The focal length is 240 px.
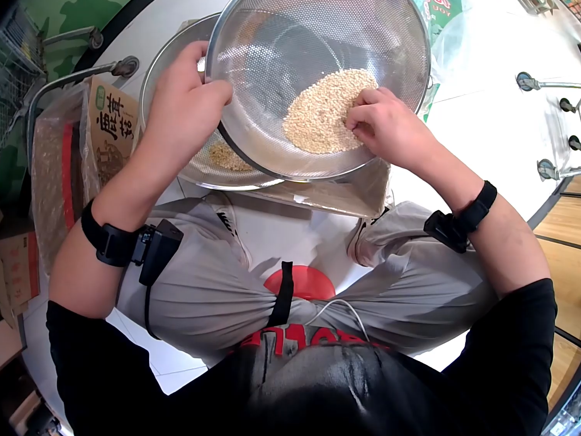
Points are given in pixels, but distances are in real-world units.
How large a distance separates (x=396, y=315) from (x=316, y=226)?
454mm

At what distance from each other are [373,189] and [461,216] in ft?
0.78

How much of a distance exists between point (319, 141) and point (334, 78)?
0.10m

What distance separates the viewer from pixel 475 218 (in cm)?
20.5

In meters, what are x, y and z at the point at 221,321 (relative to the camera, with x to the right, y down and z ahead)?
(-0.107, 0.156, 0.324)

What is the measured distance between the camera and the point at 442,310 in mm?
273

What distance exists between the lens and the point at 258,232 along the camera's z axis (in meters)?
0.76

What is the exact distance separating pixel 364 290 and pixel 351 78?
0.37 m

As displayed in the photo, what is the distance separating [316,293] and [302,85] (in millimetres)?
564

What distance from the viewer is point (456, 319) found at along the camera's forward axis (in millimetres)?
261

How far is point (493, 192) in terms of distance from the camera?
0.20 metres

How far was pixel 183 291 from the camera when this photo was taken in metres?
0.28

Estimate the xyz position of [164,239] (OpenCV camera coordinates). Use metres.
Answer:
(-0.122, 0.021, 0.206)

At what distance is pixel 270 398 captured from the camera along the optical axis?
0.18 meters

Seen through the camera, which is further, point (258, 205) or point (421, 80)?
point (258, 205)

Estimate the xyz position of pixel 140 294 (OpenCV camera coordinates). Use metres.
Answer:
(-0.177, 0.089, 0.227)

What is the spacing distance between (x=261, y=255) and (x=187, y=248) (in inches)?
18.60

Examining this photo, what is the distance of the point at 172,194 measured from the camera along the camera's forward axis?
2.274ft

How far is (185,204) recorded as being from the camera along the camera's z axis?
52.9 centimetres

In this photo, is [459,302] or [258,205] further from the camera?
[258,205]
